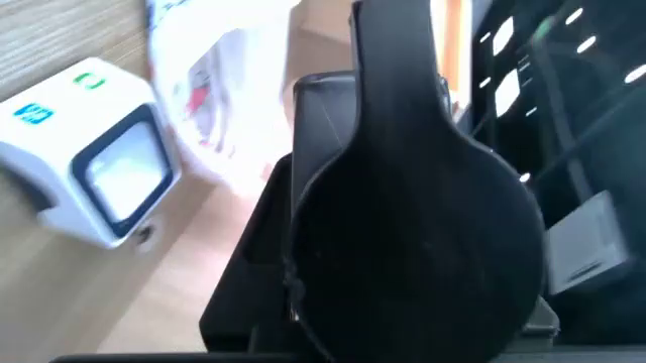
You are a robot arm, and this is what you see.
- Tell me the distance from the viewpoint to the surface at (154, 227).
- 0.449m.
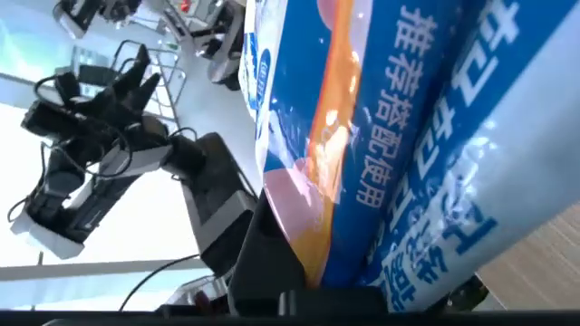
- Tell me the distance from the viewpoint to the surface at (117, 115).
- 0.515m.
